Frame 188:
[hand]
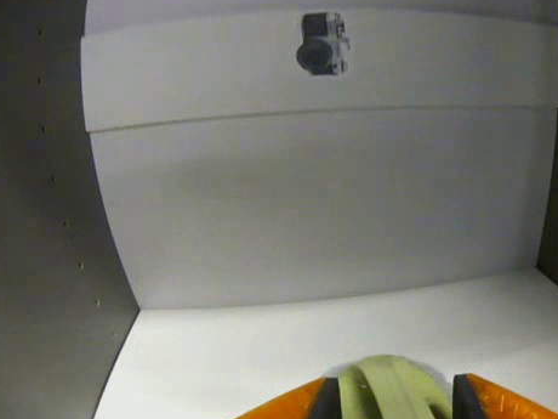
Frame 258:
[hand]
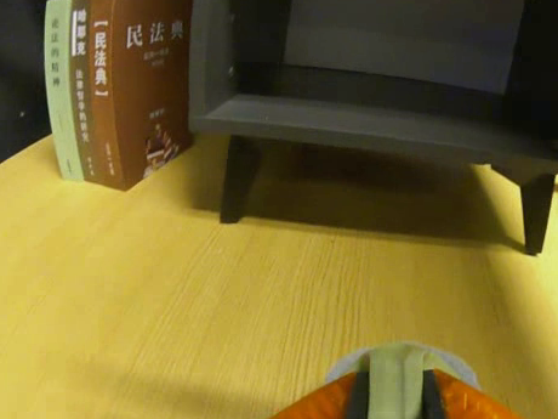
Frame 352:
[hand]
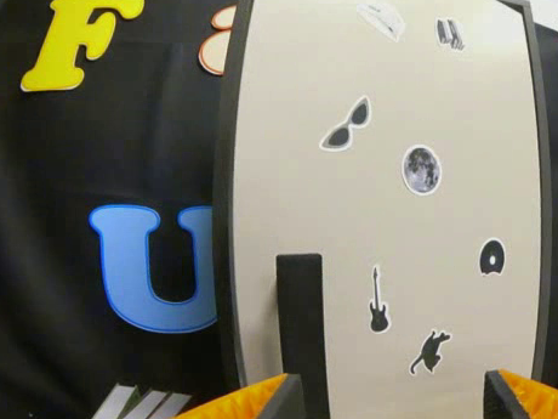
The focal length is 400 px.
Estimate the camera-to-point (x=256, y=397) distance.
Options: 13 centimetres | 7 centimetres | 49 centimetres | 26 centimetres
13 centimetres
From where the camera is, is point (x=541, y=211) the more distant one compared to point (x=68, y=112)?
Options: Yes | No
No
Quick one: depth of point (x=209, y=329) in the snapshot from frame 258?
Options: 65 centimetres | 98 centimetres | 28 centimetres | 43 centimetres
28 centimetres
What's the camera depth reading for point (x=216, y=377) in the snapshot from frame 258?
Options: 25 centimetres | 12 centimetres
25 centimetres
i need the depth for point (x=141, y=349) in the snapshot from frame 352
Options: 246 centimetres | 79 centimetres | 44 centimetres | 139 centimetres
79 centimetres
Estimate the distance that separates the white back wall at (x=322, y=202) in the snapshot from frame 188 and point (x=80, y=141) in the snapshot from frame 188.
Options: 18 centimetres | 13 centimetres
18 centimetres
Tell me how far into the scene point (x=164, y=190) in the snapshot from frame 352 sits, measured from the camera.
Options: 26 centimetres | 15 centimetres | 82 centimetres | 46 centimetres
82 centimetres
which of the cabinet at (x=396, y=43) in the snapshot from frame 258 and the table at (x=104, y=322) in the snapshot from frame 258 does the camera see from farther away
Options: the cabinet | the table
the cabinet
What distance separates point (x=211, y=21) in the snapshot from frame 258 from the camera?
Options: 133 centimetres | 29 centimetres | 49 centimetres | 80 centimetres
29 centimetres
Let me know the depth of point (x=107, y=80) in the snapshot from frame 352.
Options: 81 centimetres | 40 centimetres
81 centimetres
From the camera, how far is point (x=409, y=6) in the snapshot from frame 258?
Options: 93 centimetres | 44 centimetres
44 centimetres
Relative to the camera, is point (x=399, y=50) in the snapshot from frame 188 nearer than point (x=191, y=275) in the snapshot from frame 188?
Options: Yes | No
Yes
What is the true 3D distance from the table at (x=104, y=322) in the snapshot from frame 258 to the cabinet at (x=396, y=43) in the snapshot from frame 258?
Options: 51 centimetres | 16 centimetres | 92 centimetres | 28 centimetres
51 centimetres
